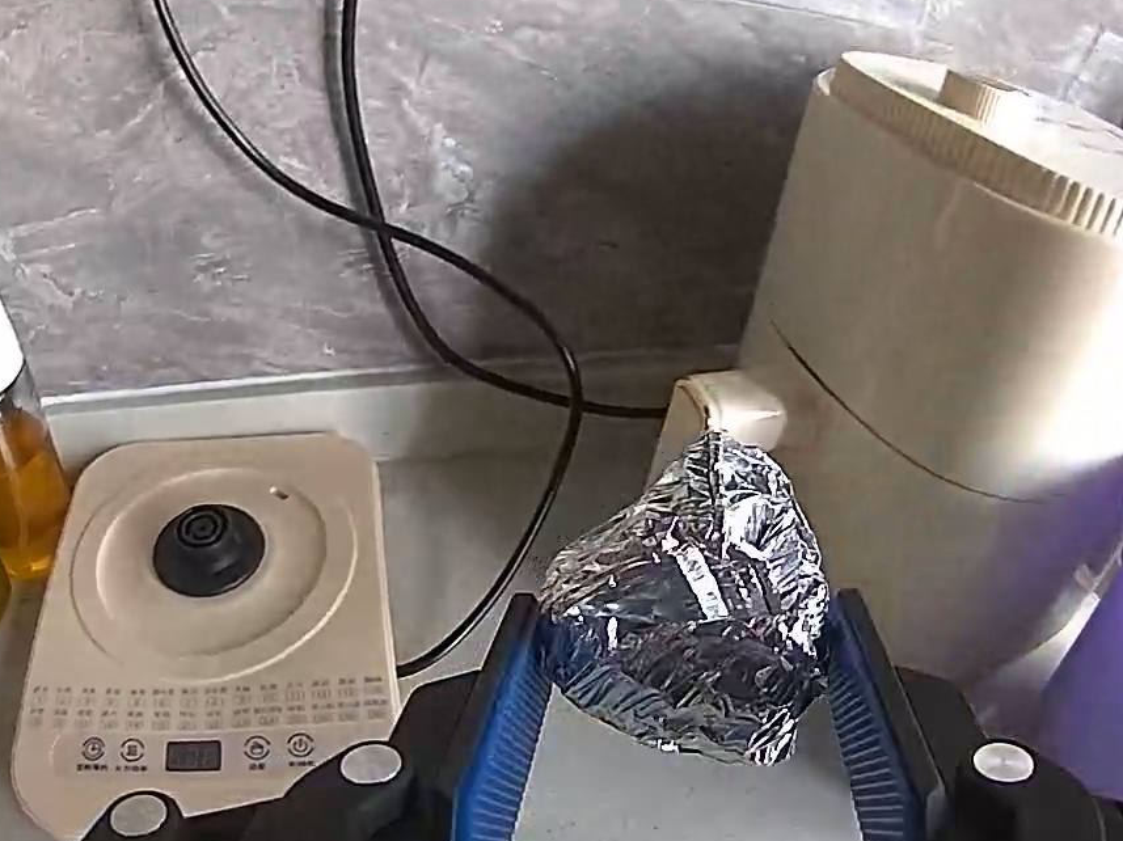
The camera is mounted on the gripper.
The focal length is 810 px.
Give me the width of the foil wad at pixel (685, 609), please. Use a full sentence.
Edge to edge, the foil wad at pixel (685, 609) spans 1.7 inches.
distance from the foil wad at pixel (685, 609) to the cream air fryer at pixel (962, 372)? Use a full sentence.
From the foil wad at pixel (685, 609) to the cream air fryer at pixel (962, 372) it is 7.5 inches.
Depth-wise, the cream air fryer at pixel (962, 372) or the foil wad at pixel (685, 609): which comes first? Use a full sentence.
Comparing how far the cream air fryer at pixel (962, 372) and the foil wad at pixel (685, 609) are from the camera, the nearer is the foil wad.
